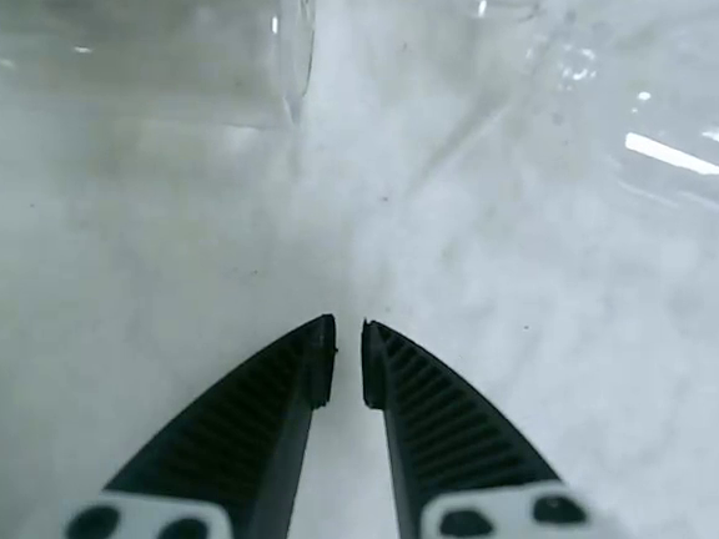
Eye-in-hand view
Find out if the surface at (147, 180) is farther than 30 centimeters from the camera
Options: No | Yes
No
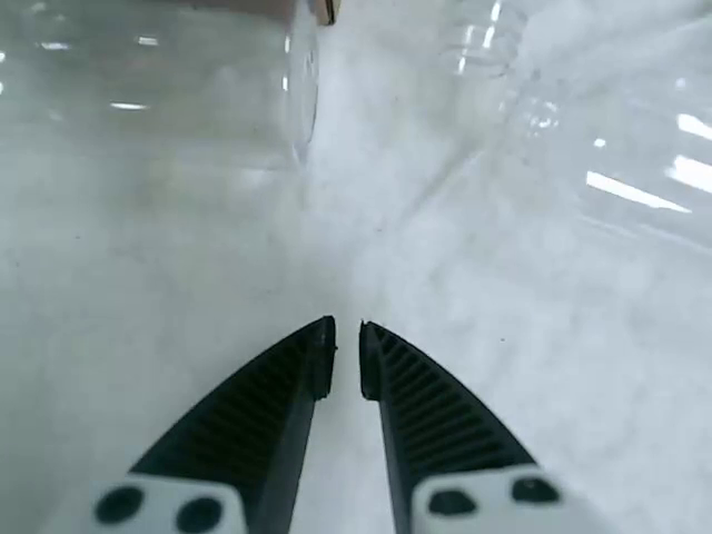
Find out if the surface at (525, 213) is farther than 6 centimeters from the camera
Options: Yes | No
Yes
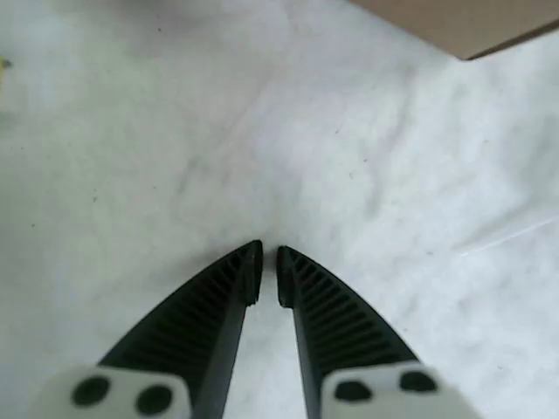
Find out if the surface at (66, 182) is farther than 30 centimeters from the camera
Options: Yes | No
No
